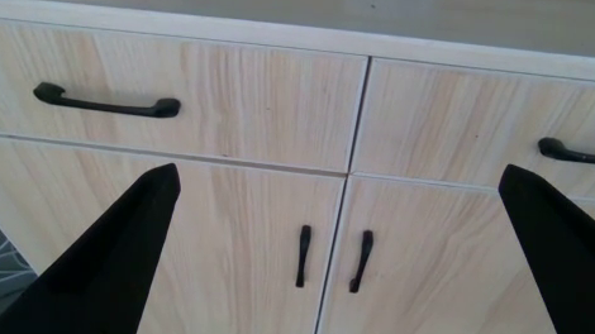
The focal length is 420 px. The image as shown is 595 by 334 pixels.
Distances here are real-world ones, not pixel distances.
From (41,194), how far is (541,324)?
0.686 m

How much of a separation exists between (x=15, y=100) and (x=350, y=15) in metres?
0.307

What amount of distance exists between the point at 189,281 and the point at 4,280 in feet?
2.969

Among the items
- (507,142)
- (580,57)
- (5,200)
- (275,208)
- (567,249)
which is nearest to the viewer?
(567,249)

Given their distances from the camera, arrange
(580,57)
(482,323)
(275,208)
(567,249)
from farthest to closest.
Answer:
(482,323)
(275,208)
(580,57)
(567,249)

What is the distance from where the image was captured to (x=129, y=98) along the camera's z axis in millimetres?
372

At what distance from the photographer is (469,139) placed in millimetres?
360

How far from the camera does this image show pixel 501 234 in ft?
1.470

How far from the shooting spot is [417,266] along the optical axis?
1.661ft

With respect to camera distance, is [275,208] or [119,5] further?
[275,208]

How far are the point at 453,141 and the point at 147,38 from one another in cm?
26.3

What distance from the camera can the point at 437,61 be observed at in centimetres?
31.3

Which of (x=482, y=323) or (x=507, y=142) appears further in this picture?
(x=482, y=323)

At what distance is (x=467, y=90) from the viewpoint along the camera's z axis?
0.328 m

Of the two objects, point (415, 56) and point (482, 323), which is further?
point (482, 323)

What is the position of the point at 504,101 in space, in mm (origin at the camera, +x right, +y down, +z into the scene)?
(165, -51, 332)

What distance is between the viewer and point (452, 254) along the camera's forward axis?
19.00 inches

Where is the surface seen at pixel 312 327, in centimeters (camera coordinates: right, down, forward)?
(2.4, 25.5, 65.2)

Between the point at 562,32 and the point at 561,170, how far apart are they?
124 millimetres

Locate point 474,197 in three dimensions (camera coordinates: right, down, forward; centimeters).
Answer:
(17.7, 3.2, 41.2)

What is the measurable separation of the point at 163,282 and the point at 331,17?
457 mm

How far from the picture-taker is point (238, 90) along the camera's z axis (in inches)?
13.83

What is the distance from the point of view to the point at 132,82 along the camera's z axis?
0.361 m
